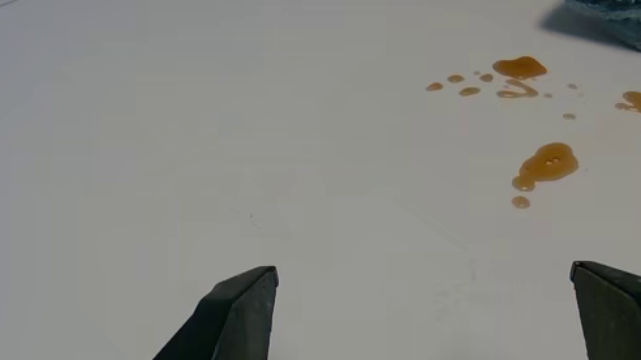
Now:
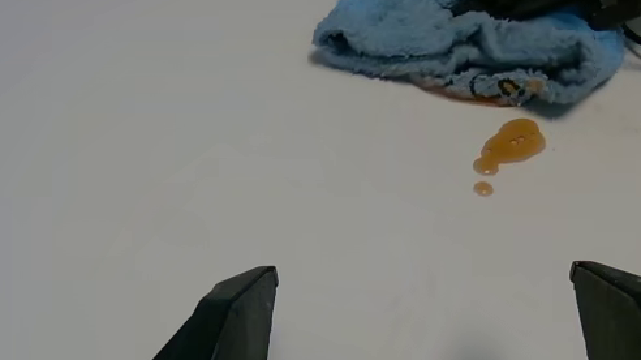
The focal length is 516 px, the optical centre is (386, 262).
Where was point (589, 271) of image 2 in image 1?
on the gripper
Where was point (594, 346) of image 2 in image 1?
on the gripper
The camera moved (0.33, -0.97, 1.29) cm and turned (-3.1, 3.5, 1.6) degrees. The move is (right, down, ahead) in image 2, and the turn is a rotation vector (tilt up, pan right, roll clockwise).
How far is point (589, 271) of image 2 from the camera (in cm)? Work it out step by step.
Match in image 1: it moves with the camera, so can't triangulate
Depth by eye ~ 11.7 cm
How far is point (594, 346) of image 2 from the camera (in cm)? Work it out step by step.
Match in image 1: it moves with the camera, so can't triangulate
Depth by eye ~ 11.3 cm
